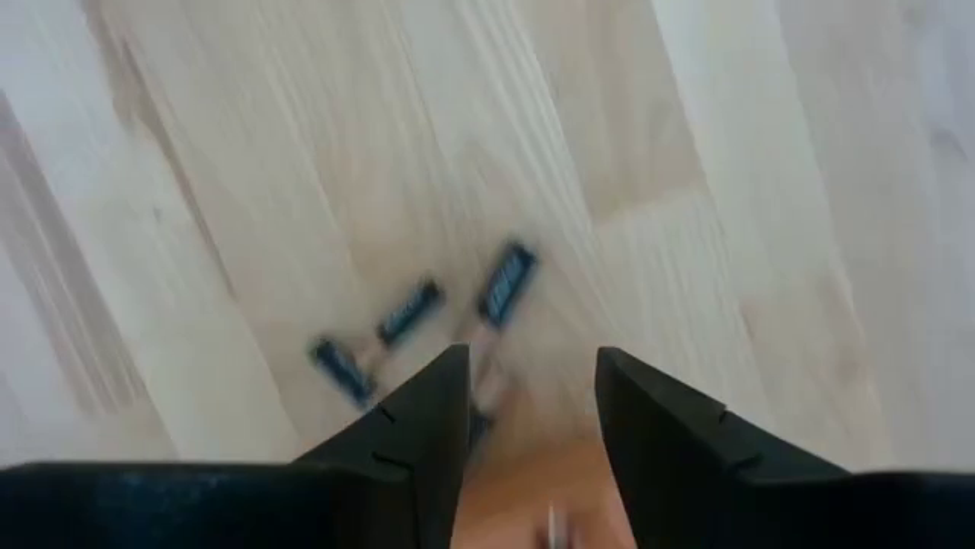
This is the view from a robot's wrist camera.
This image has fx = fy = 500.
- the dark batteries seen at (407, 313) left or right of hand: Left.
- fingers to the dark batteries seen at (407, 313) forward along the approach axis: 7 centimeters.
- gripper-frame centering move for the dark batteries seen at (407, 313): 4 centimeters left; 2 centimeters down.
